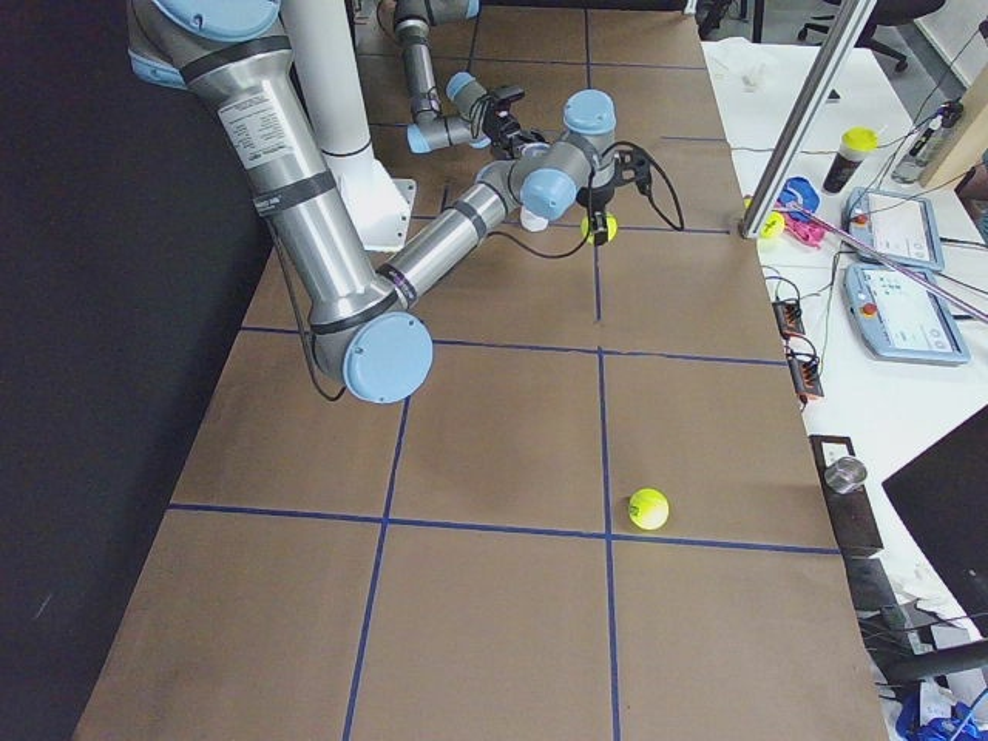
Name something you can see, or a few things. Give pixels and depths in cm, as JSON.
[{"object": "aluminium frame post", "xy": [846, 28], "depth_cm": 102.0}, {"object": "black computer monitor", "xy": [942, 497], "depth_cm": 88.4}, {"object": "spare tennis balls on desk", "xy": [775, 224], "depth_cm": 154.7}, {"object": "blue cloth", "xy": [798, 196], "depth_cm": 167.9}, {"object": "dark bottle yellow lid", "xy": [857, 141], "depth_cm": 156.2}, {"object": "metal cup", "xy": [842, 476], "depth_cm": 108.0}]
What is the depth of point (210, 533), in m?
1.012
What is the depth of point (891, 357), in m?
1.337
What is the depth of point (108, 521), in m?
1.020
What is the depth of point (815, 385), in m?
1.276
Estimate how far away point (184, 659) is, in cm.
89.5
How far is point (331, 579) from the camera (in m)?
0.966
